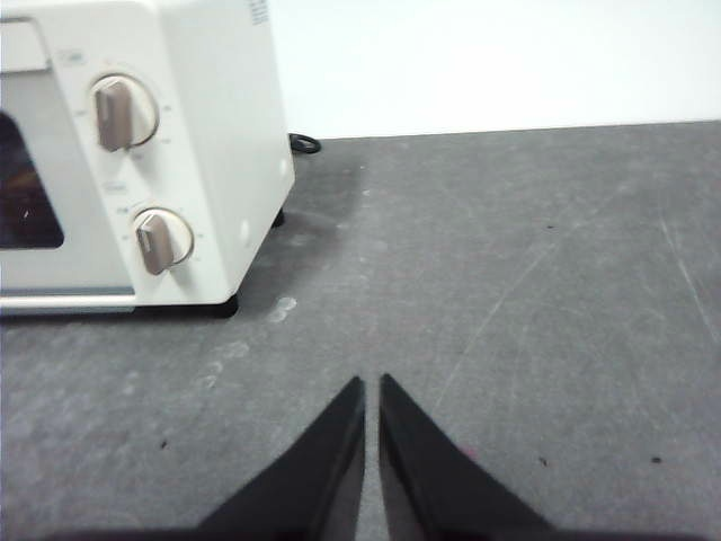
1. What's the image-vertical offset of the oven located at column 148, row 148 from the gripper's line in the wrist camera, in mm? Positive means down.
-33
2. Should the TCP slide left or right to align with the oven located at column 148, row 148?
left
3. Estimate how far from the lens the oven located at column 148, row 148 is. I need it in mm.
277
